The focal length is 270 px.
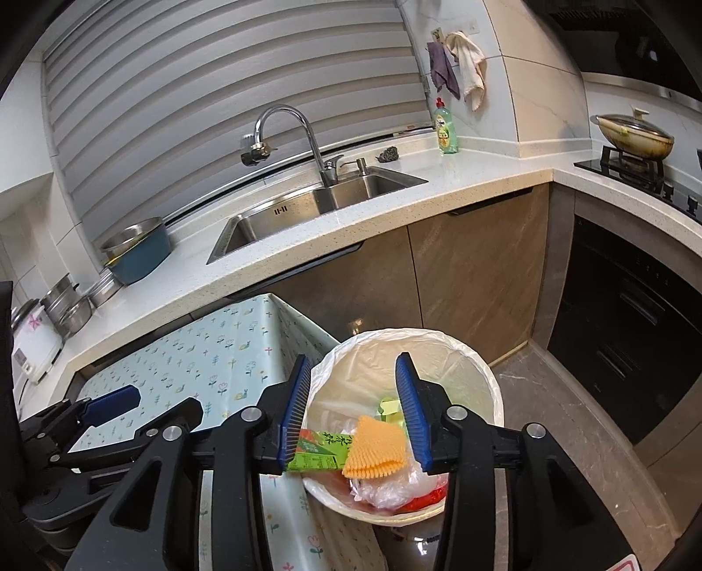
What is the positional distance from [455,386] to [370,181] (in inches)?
29.90

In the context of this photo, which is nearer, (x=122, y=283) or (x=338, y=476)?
(x=338, y=476)

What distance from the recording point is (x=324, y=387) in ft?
1.13

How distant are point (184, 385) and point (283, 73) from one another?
106.2 centimetres

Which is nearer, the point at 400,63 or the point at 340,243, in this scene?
the point at 340,243

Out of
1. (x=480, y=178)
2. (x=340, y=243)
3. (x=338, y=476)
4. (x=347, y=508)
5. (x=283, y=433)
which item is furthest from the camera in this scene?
(x=480, y=178)

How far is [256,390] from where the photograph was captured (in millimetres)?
321

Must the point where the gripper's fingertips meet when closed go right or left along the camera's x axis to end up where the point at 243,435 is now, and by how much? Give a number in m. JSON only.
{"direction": "left", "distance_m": 0.034}

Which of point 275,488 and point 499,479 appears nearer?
point 275,488

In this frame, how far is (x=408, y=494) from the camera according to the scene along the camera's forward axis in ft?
0.75

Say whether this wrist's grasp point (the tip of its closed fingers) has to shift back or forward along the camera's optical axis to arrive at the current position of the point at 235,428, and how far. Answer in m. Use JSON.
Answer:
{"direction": "back", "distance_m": 0.058}

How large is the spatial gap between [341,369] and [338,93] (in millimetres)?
1024

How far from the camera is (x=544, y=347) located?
3.005 feet

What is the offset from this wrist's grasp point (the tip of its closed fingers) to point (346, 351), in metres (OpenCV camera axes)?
(-0.009, 0.040, 0.237)

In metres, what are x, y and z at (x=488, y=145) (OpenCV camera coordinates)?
(0.481, -0.533, 0.773)

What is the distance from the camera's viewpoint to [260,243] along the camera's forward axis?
567mm

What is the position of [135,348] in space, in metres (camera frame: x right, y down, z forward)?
(-0.528, 0.129, 0.499)

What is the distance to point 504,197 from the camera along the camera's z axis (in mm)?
576

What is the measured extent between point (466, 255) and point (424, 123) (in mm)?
763

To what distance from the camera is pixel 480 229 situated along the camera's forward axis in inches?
24.29

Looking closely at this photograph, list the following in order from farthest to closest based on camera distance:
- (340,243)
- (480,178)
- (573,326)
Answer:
1. (573,326)
2. (480,178)
3. (340,243)

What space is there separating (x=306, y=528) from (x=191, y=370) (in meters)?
0.32

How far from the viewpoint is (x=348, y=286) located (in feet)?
1.95

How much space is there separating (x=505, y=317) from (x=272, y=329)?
2.565 feet

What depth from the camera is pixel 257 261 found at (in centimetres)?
49.2

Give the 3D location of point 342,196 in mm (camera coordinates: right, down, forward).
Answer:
(-35, -349, 918)

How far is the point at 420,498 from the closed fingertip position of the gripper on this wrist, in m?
0.23
